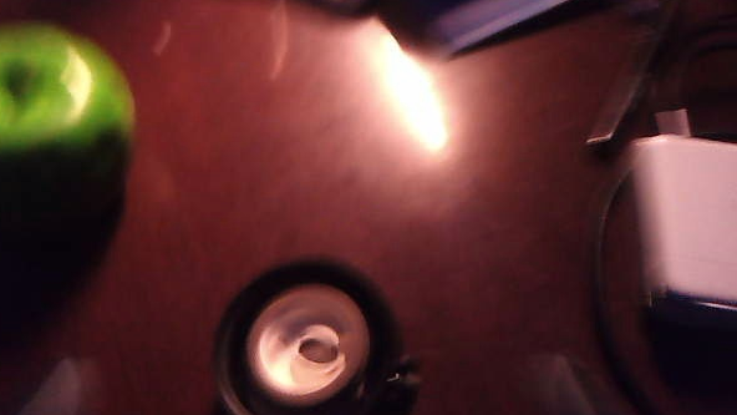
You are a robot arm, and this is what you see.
The separation between the fingertips and the apple near column 37, row 111 measures 16.6 centimetres.
The cap near column 310, row 348 sits 10.0 centimetres from the gripper's fingertips.
